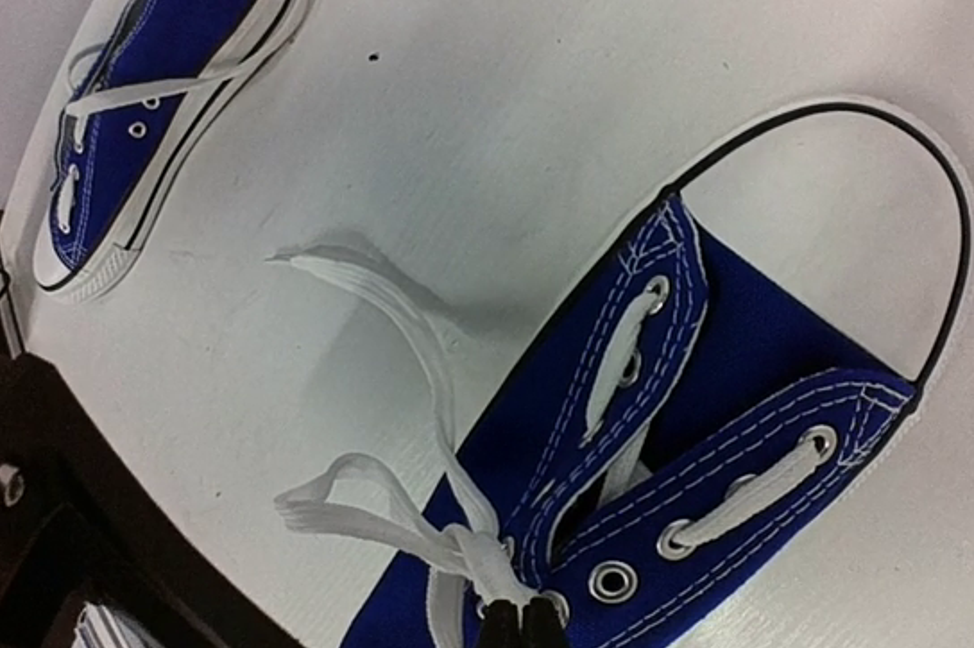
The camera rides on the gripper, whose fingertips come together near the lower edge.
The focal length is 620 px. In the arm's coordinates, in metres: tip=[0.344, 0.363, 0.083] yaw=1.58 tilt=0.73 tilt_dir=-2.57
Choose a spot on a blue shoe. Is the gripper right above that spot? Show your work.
Blue shoe: at (221, 2)
Spot straight below the gripper: (591, 576)
Gap right in the image ≈ -0.170 m
Gap up in the image ≈ 0.207 m
Image right, in the arm's axes = (cos(yaw), sin(yaw)) = (cos(1.58), sin(1.58)) = (-0.009, 1.000)
Image up, in the arm's axes = (-sin(yaw), cos(yaw)) = (-1.000, -0.009)
Move = gap right × image right + gap up × image up = -0.170 × (-0.009, 1.000) + 0.207 × (-1.000, -0.009) = (-0.205, -0.172) m
Target = tip + move = (0.344, 0.363) + (-0.205, -0.172) = (0.139, 0.191) m
Distance to move = √((-0.205)² + (-0.172)²) = 0.268 m
Lined up (within 0.02 m)? 0.268 ≥ 0.02, so no
